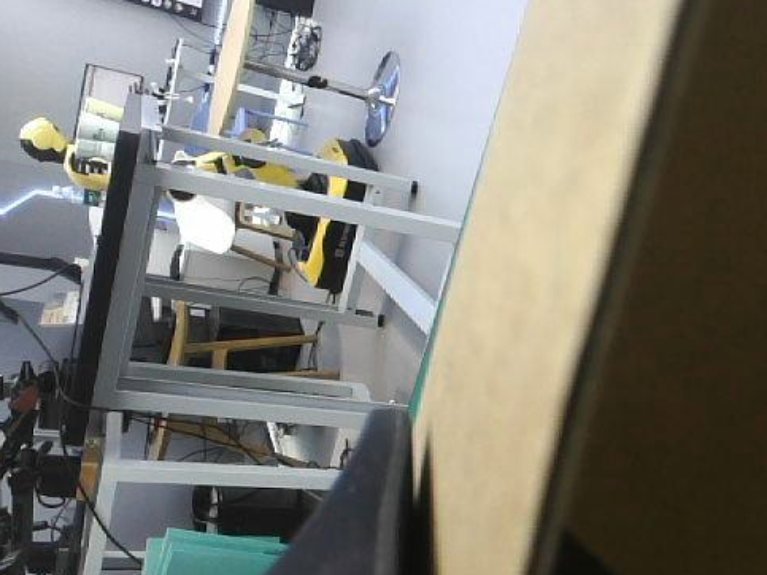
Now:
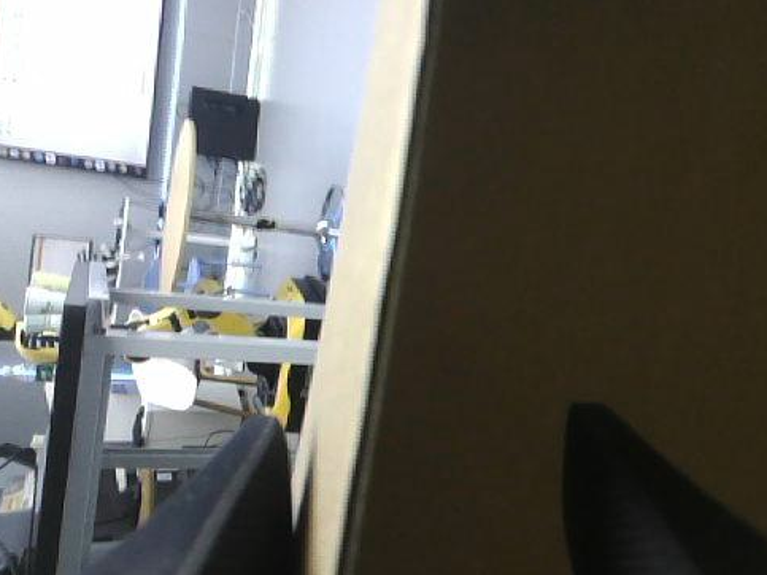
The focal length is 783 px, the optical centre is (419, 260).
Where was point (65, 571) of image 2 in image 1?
[102, 384]
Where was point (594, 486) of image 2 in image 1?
on the gripper
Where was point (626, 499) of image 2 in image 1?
on the gripper
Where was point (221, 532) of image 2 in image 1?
on the gripper
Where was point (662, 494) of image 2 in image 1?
on the gripper
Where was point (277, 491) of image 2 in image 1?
on the gripper
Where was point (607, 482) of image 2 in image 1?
on the gripper
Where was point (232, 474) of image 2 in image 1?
on the gripper
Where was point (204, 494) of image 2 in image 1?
on the gripper
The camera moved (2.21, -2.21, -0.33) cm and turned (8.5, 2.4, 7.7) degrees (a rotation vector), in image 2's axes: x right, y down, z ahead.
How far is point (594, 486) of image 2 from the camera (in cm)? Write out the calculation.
In image 1: it moves with the camera, so can't triangulate
Depth by eye ~ 10.1 cm
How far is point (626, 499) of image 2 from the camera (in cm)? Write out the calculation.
In image 1: it moves with the camera, so can't triangulate
Depth by eye ~ 9.0 cm
